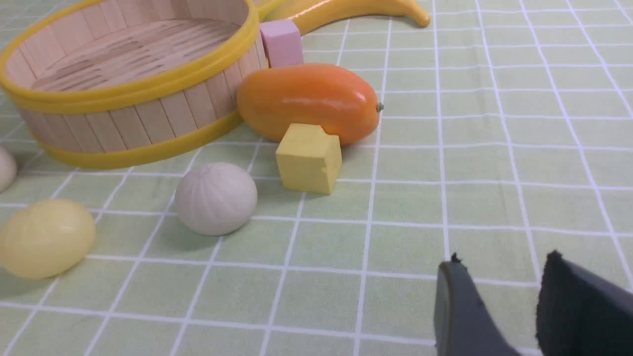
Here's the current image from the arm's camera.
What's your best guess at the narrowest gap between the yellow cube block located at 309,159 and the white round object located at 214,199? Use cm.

2.1

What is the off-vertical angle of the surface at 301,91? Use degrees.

51

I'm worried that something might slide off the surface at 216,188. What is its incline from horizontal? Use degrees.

32

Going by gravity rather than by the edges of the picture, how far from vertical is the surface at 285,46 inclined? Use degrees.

5

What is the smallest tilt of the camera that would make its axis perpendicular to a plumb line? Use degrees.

42

